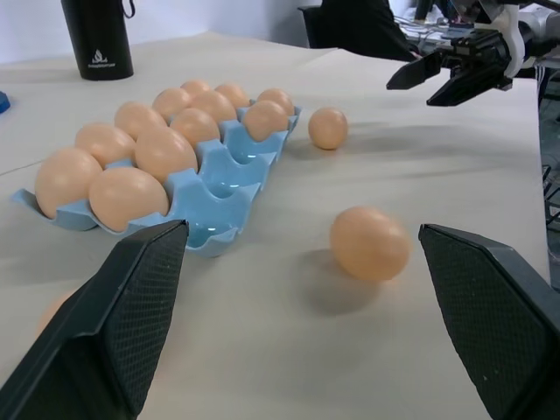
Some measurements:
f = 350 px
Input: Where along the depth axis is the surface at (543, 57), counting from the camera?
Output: 34.5 centimetres
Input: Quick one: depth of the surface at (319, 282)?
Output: 19.4 centimetres
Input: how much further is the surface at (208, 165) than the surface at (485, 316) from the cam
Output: 17.3 centimetres
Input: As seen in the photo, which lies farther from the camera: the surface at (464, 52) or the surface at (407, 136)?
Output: the surface at (407, 136)
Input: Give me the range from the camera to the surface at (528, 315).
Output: 6.0 centimetres
